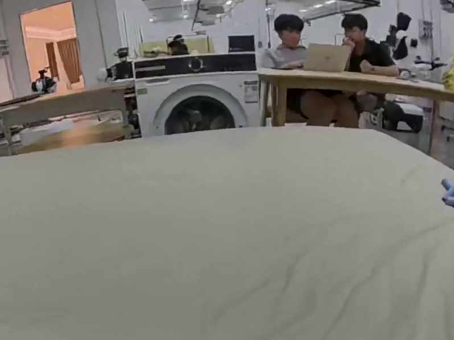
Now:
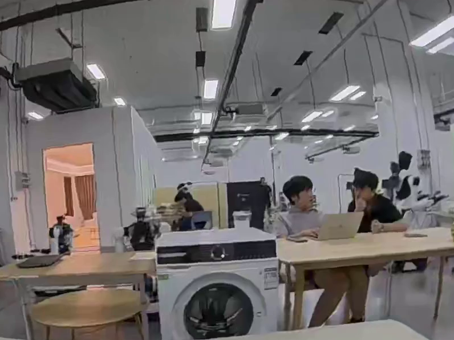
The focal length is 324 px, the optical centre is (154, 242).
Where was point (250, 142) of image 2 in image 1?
[244, 0]
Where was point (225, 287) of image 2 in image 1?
[206, 102]
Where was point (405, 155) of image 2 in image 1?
[403, 17]
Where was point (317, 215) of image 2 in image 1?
[305, 50]
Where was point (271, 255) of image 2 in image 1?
[250, 68]
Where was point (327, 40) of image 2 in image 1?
out of view
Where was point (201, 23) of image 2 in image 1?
out of view
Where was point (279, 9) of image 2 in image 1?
out of view
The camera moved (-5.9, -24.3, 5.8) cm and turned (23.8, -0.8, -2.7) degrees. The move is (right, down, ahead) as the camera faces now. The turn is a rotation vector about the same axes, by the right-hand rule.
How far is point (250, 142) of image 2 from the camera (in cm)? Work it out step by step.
In image 1: (244, 0)
Lens distortion: too large to triangulate
Estimated depth ≈ 769.2 cm
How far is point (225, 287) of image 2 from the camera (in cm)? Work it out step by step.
In image 1: (206, 102)
Lens distortion: too large to triangulate
Estimated depth ≈ 152.4 cm
